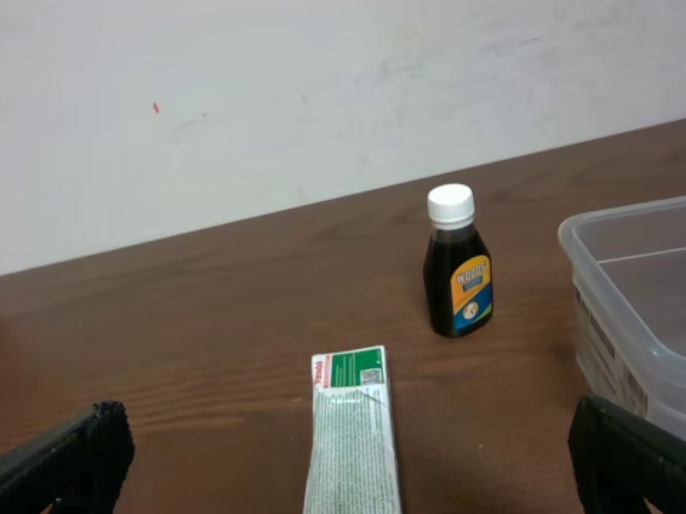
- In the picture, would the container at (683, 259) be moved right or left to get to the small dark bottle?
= left
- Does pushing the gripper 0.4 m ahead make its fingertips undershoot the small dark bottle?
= No.
